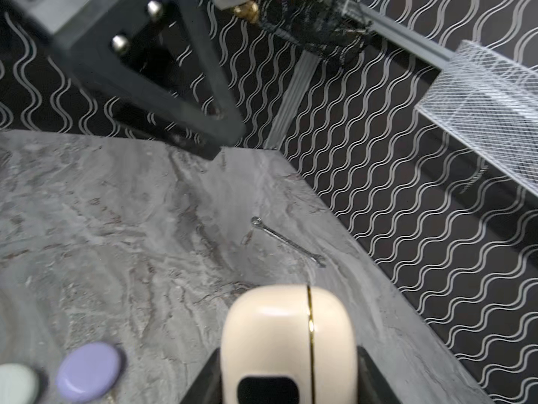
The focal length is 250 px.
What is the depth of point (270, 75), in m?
0.695
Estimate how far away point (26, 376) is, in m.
0.217
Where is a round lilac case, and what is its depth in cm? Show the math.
Location: (88, 371)
Edge pixels: (77, 348), (101, 396)
Size in the image = √((101 − 77)² + (396 − 348)²) = 54 px
Actual size ≈ 4.9 cm
Distance = focal length × actual size ÷ size in the image = 250 × 4.9 ÷ 54 = 22.7 cm
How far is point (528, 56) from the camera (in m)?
0.432
